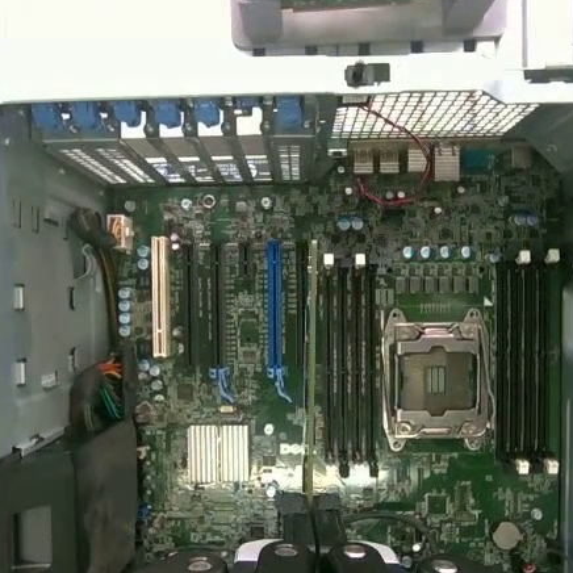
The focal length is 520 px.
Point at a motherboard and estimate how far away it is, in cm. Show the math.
Pixel: (343, 334)
Endpoints: (133, 367), (557, 356)
Size in pixels = sqrt((557 - 133)^2 + (367 - 356)^2) = 424 px
True size: about 30.6 cm
Distance = focal length * true size / size in pixels = 520 * 30.6 / 424 = 37.5 cm
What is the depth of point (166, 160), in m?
0.313
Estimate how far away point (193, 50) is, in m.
0.393
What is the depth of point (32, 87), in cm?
22.7
